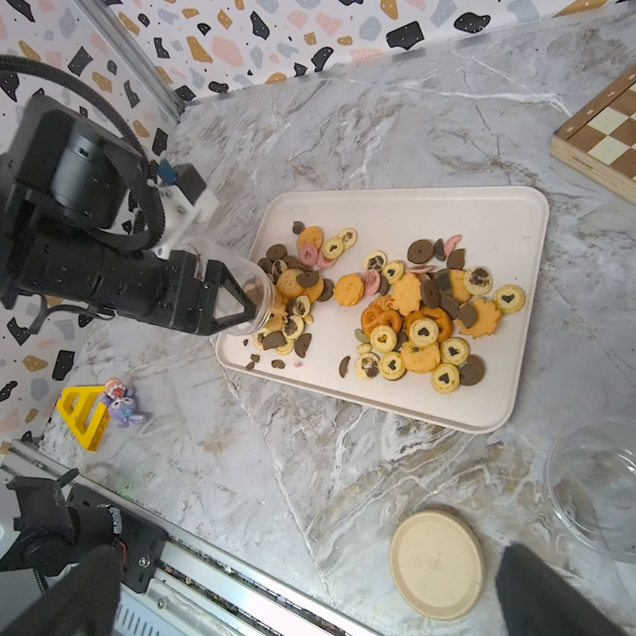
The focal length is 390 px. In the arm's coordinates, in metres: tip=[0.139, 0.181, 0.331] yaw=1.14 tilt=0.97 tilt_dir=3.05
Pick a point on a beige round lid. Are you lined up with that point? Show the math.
Beige round lid: pixel (436, 558)
Spot straight below the gripper: (462, 546)
Offset right in the picture ≈ -0.023 m
Offset up in the picture ≈ -0.010 m
Picture right, in the arm's axes = (cos(yaw), sin(yaw)) = (cos(1.14), sin(1.14)) = (0.418, 0.909)
Picture up, in the arm's axes = (-sin(yaw), cos(yaw)) = (-0.909, 0.418)
Move = offset right × picture right + offset up × picture up = -0.023 × (0.418, 0.909) + (-0.010) × (-0.909, 0.418) = (-0.001, -0.025) m
Goal = tip + move = (0.139, 0.181) + (-0.001, -0.025) = (0.138, 0.156) m
Distance to move = √((-0.001)² + (-0.025)²) = 0.025 m
Lined up (within 0.02 m)? 0.025 ≥ 0.02, so no
